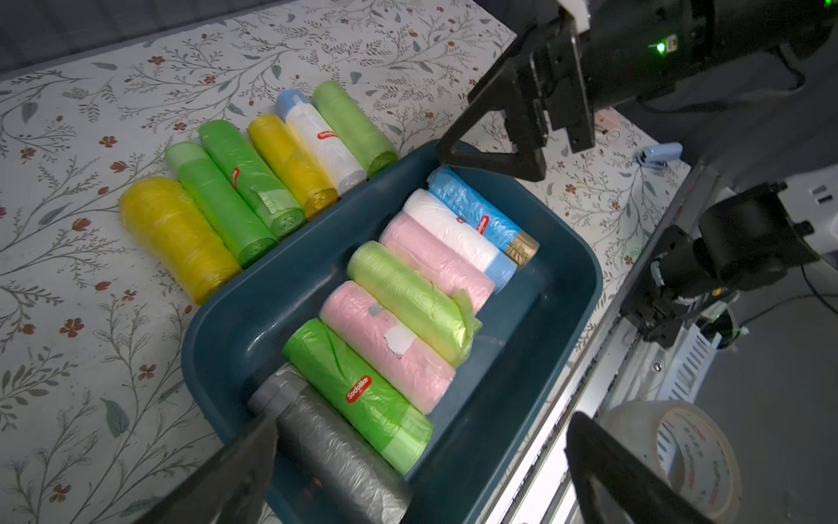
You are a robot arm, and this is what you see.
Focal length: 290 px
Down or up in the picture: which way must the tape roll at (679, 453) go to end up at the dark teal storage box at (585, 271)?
up
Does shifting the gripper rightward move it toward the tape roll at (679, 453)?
yes
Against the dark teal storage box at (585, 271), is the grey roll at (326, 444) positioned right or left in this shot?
left
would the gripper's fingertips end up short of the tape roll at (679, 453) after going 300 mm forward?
no
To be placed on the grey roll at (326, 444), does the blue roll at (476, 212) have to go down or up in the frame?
down
